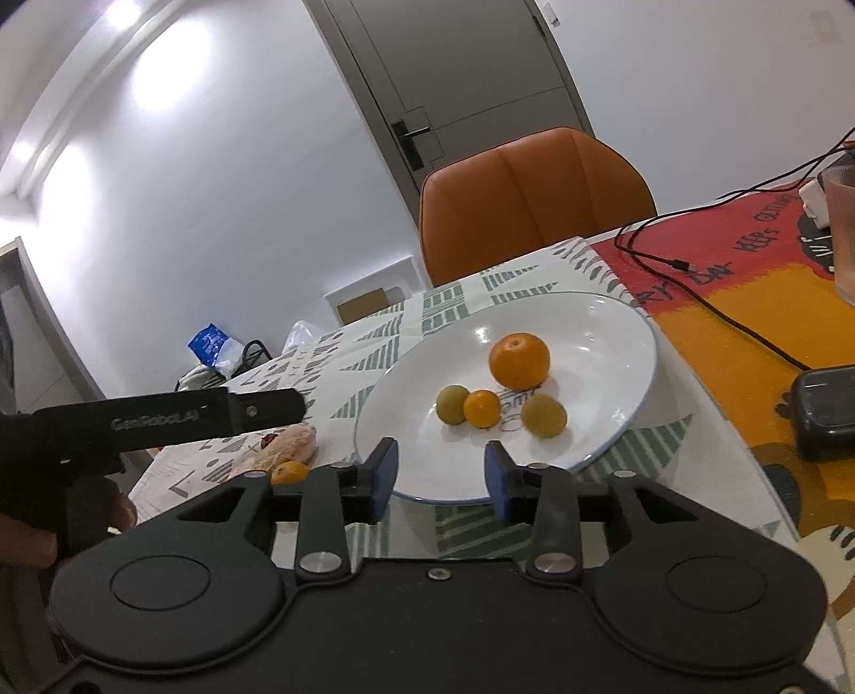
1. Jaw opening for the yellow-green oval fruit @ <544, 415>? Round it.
3 cm.
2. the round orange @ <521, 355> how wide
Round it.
4 cm.
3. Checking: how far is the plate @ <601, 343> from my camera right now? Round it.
26 cm.
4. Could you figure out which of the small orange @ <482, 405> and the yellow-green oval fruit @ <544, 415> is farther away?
The small orange.
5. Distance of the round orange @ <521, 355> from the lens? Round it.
27 cm.
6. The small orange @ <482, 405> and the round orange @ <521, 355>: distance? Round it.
4 cm.
